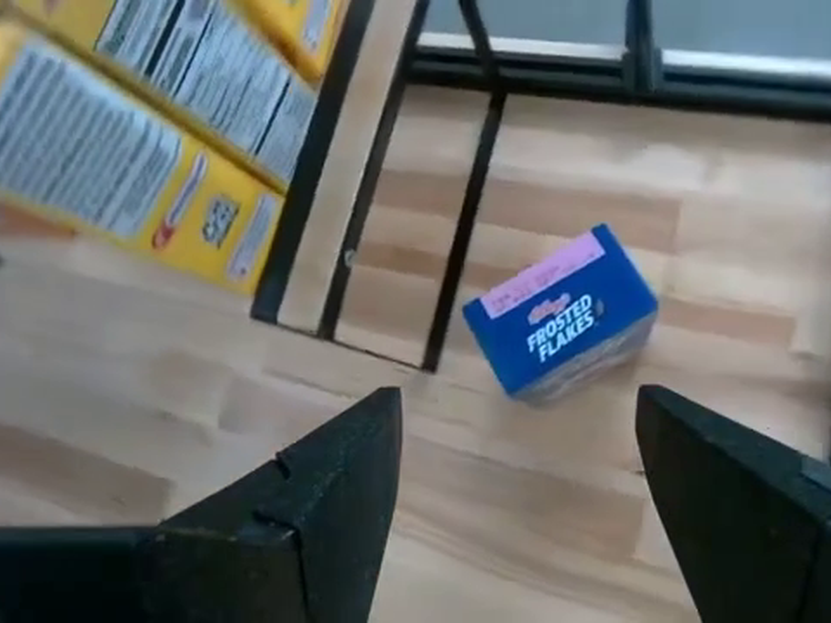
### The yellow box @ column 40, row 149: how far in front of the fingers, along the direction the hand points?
The gripper's remaining advance to be level with the yellow box @ column 40, row 149 is 50 millimetres.

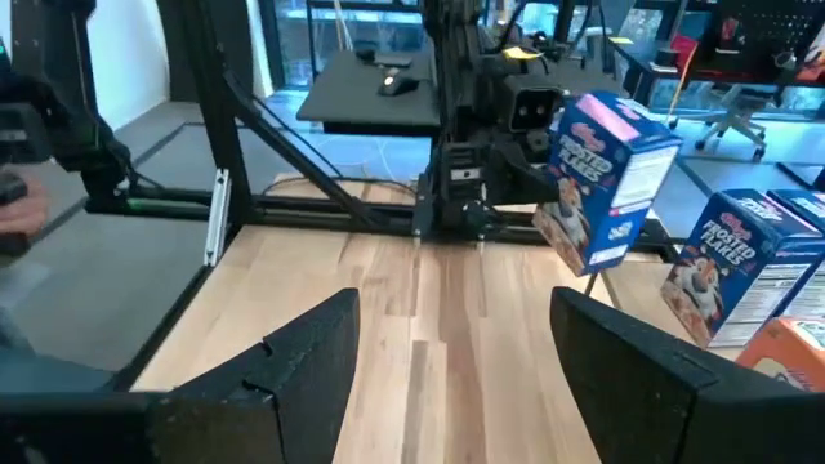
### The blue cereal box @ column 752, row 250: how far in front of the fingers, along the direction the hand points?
The gripper's remaining advance to be level with the blue cereal box @ column 752, row 250 is 195 millimetres.

